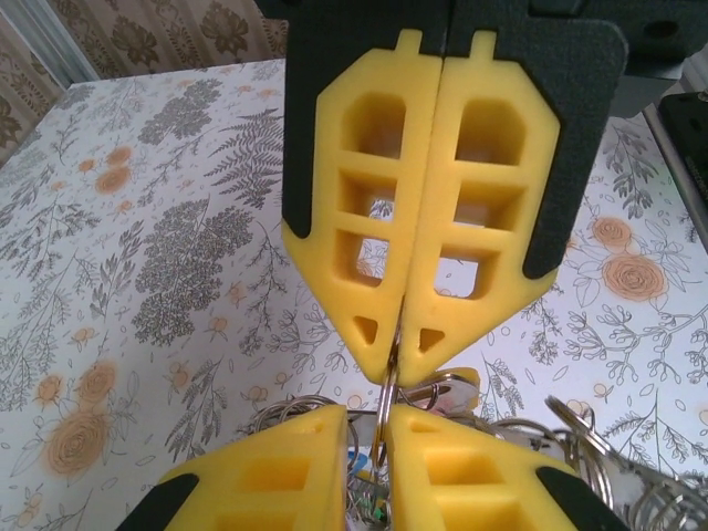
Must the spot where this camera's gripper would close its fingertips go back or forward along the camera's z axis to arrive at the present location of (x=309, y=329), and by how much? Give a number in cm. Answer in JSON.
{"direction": "forward", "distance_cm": 22.3}

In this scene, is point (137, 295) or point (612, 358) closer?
point (612, 358)

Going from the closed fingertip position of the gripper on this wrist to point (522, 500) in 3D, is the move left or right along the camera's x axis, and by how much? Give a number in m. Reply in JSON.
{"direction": "right", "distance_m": 0.020}

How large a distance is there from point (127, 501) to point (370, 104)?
29.6cm

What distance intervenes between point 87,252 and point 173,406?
199mm

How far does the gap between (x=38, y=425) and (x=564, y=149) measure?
379 mm

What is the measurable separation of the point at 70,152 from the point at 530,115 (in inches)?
23.33

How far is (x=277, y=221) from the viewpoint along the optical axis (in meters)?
0.39

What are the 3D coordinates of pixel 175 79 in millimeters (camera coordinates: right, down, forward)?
(-246, -252, 576)

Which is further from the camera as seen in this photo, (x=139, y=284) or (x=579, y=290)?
(x=139, y=284)

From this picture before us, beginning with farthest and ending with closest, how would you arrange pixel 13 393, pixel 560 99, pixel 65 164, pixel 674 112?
pixel 65 164
pixel 674 112
pixel 13 393
pixel 560 99

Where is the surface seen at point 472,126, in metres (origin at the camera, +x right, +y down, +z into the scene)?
(0.021, -0.025, 0.077)

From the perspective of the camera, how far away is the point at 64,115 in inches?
22.43

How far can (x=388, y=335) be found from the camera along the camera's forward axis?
8.5 cm

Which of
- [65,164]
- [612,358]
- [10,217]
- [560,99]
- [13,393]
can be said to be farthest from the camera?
[65,164]

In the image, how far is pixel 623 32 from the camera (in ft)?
0.28

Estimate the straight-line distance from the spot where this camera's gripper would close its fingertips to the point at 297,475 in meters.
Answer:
0.03

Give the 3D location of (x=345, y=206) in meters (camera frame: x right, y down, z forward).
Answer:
(-0.002, -0.012, 0.086)

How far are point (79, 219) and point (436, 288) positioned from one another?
0.37 m

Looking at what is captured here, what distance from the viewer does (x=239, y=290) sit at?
0.35m

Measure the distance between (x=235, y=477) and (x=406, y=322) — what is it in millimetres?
40

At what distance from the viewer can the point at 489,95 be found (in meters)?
0.07

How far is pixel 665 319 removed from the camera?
276 mm

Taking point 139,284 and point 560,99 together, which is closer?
point 560,99

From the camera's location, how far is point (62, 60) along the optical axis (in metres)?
0.63

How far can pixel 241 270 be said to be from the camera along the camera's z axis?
0.36m

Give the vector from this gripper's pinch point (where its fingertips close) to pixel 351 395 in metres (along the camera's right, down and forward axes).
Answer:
(-0.006, 0.050, 0.188)
